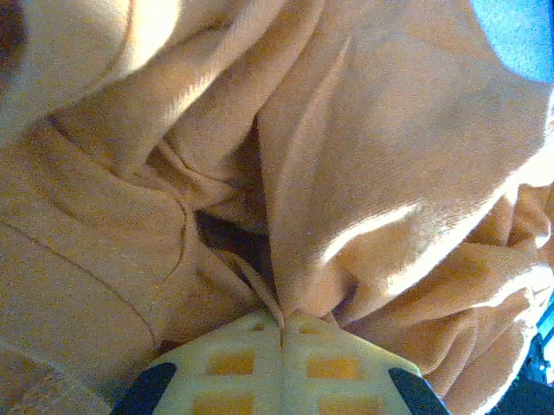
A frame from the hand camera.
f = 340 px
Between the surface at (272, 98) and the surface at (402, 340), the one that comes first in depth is the surface at (272, 98).
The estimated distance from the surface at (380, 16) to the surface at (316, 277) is 6 centimetres.
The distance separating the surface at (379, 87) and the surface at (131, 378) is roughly 8 centimetres.
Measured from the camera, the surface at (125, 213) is 7 centimetres away.
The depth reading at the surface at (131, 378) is 7 centimetres.
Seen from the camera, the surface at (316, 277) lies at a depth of 8 centimetres.
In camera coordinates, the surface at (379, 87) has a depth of 7 centimetres.
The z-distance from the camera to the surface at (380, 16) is 8 centimetres.
